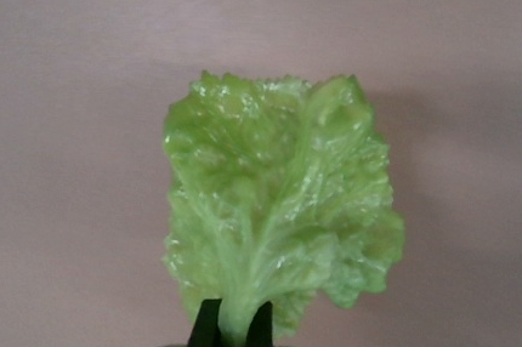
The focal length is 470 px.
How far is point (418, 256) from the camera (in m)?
0.238
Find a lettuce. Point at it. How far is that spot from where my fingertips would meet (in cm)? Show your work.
Where the fingertips would meet: at (235, 345), depth ≈ 16.4 cm
Lettuce: at (281, 193), depth ≈ 15.4 cm
Forward = object depth − fingertip depth = 15.4 − 16.4 = -1.0 cm
Right of the fingertips ≈ 1.6 cm
Down from the fingertips ≈ -5.4 cm
Straight-line distance = √(forward² + right² + down²) = √((-1.0)² + 1.6² + (-5.4)²) = 5.7 cm
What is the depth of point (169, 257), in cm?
18.1
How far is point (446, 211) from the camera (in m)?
0.231
